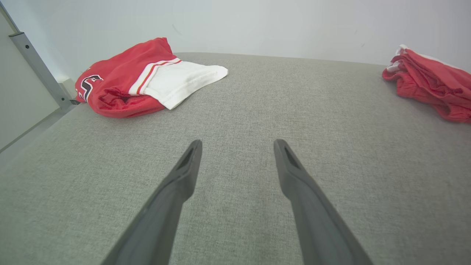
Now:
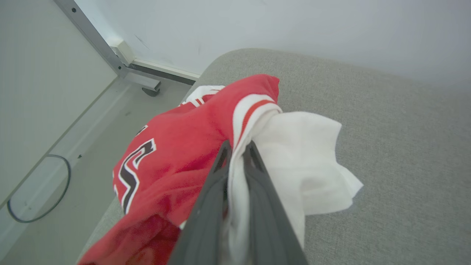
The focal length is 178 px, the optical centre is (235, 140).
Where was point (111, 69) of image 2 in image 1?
[54, 100]
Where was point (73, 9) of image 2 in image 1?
[27, 46]
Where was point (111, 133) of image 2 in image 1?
hidden
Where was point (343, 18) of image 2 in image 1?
[225, 35]
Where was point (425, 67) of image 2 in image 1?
[282, 56]
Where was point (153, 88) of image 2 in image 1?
hidden
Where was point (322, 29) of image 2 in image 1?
[215, 44]
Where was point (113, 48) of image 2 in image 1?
[59, 84]
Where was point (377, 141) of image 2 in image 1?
[234, 67]
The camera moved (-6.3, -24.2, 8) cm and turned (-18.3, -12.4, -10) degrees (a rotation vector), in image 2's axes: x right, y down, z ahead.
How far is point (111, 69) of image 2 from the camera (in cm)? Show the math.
Match in image 1: (54, 100)
Lens distortion: too large to triangulate
Depth by eye: about 65.9 cm
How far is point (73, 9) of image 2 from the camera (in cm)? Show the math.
Match in image 1: (27, 46)
Lens distortion: too large to triangulate
Depth by eye: about 47.8 cm
